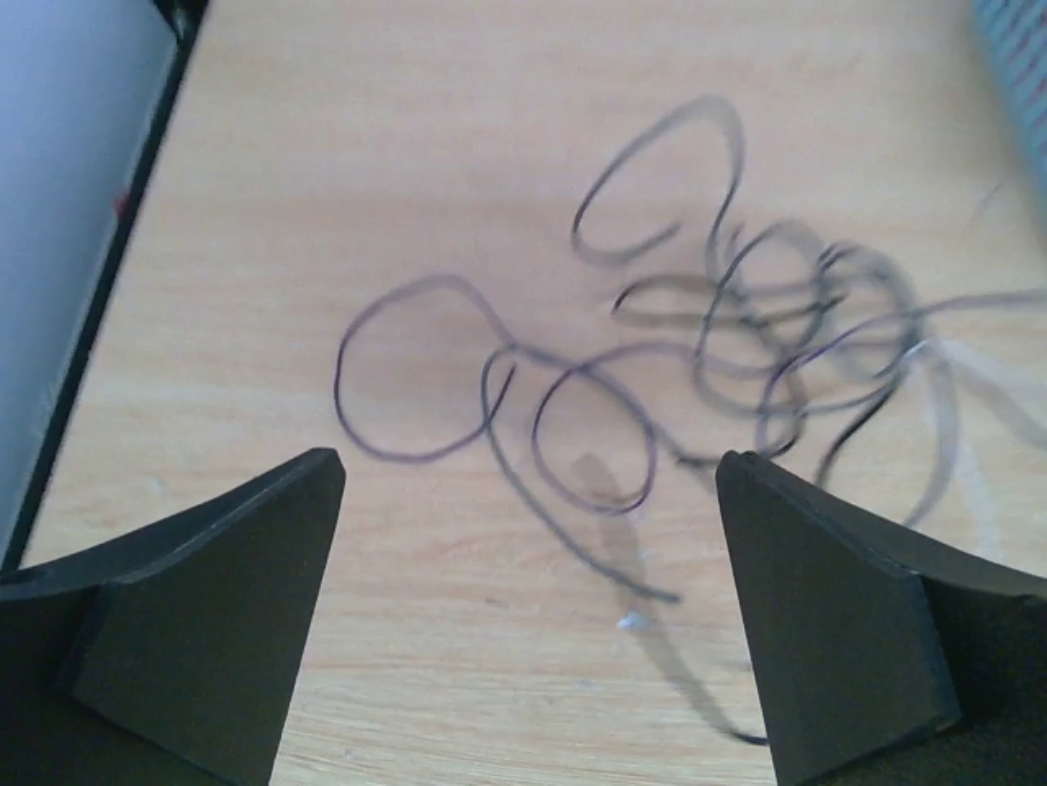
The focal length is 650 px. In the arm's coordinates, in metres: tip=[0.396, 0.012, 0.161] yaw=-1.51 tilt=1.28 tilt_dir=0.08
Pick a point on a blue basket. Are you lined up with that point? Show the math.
Blue basket: at (1020, 40)
Where the gripper would land if lowered straight down: (528, 562)
Offset right in the picture ≈ 0.261 m
Offset up in the picture ≈ 0.254 m
Picture right, in the arm's axes = (cos(yaw), sin(yaw)) = (cos(-1.51), sin(-1.51)) = (0.061, -0.998)
Picture up, in the arm's axes = (-sin(yaw), cos(yaw)) = (0.998, 0.061)
Move = offset right * picture right + offset up * picture up = 0.261 * (0.061, -0.998) + 0.254 * (0.998, 0.061) = (0.269, -0.245) m
Target = tip + move = (0.396, 0.012) + (0.269, -0.245) = (0.665, -0.233) m
Length of the move = sqrt(0.269^2 + (-0.245)^2) = 0.364 m
Lined up (within 0.02 m)? 0.364 >= 0.02, so no
